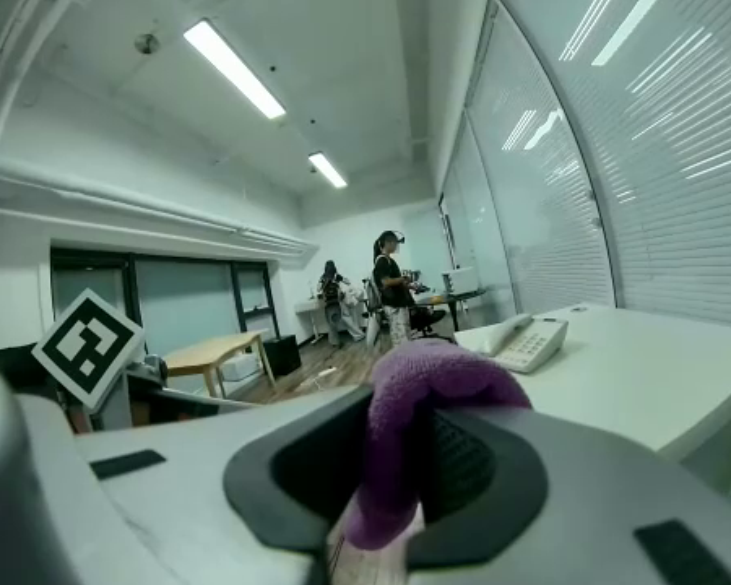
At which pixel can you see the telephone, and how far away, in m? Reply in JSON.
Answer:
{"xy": [530, 340], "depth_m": 0.544}

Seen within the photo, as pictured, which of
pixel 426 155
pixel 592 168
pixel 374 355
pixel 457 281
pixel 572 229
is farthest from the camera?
pixel 426 155

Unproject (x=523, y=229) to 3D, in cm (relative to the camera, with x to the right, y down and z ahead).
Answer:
(99.4, -37.7, 132.3)

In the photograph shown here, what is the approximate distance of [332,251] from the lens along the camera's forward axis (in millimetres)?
5266

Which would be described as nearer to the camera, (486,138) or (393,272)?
(486,138)

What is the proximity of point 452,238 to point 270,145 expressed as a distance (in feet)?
11.28

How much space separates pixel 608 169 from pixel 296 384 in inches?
130.99

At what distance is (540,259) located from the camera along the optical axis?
120.5 cm

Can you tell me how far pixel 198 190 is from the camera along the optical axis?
2.80 meters

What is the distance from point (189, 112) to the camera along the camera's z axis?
2.20 meters

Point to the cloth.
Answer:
(408, 439)

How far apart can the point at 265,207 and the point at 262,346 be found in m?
2.69

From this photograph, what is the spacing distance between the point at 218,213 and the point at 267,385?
2.43 meters

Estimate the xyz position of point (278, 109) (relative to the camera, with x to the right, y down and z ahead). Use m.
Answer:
(-0.887, -1.742, 1.952)

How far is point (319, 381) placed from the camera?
9.667 ft

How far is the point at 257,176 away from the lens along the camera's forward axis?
398.4 cm

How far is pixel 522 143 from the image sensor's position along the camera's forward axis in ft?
3.40

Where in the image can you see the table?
(663,387)

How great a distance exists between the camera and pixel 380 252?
2.64m

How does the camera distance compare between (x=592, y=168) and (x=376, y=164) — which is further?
(x=376, y=164)
